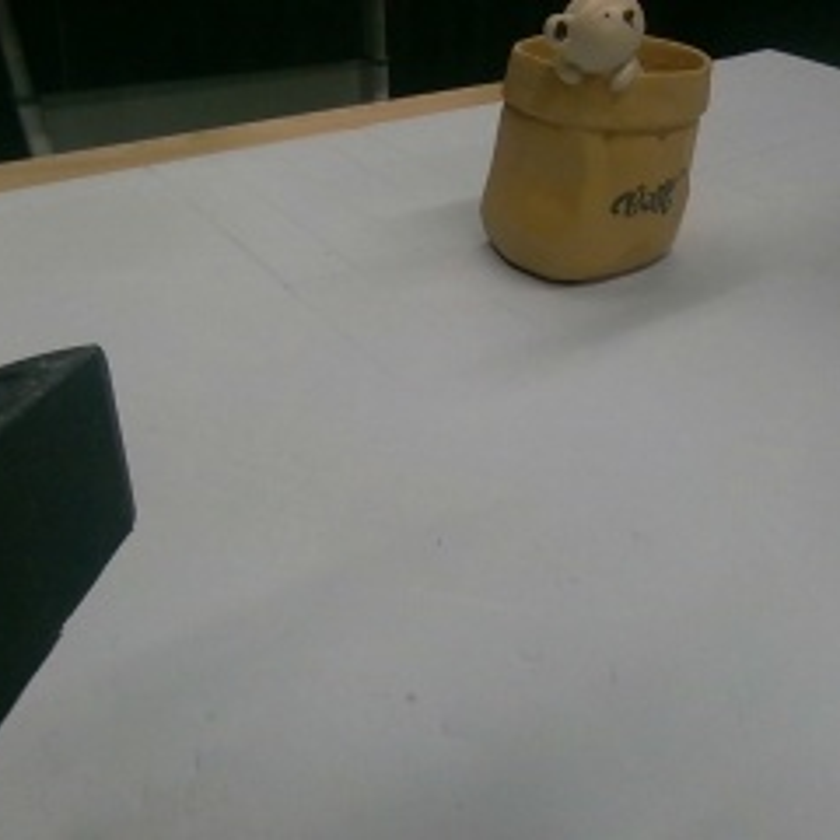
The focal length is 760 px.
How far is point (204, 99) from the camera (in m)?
1.631
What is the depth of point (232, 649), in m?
0.161
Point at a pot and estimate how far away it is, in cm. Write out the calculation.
Location: (600, 159)
Endpoints: (500, 123), (692, 160)
Size in the image = √((692 − 500)² + (160 − 123)²) = 196 px
Actual size ≈ 7.5 cm
Distance from the camera = focal length × actual size / size in the image = 760 × 7.5 / 196 = 29.1 cm
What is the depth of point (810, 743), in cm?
15.1
